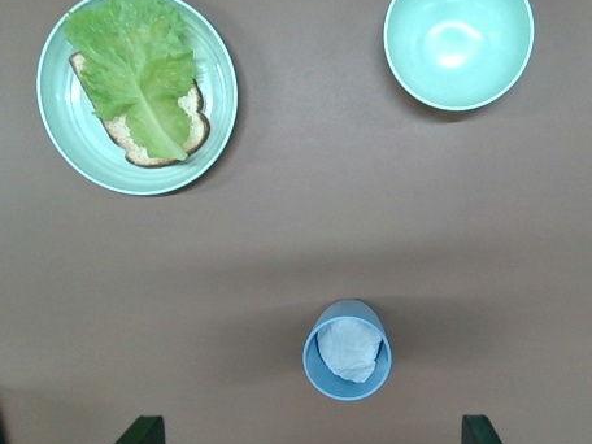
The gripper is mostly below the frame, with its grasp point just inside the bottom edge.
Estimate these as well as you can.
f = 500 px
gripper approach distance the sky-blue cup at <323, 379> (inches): 11.8
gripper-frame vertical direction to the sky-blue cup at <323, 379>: down
